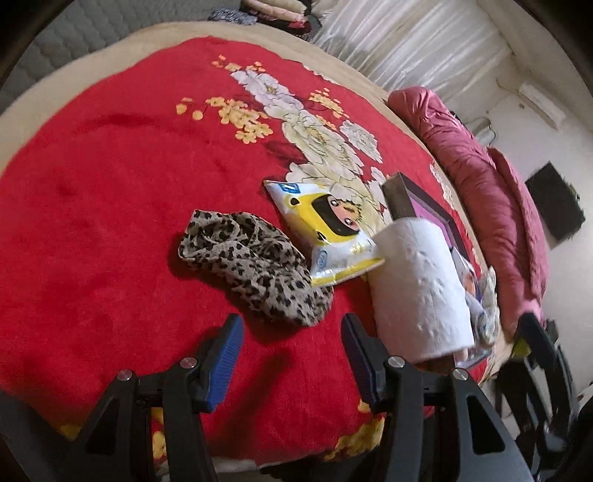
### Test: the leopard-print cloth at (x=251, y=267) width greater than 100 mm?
No.

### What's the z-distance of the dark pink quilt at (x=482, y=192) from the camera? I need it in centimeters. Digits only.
66.4

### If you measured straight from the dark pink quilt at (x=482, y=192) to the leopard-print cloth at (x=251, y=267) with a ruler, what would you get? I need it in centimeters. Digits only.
99.3

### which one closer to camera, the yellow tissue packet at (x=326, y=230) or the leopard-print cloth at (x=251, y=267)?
leopard-print cloth

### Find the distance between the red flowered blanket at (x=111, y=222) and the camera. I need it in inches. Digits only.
4.5

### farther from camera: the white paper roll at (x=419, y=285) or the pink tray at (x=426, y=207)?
pink tray

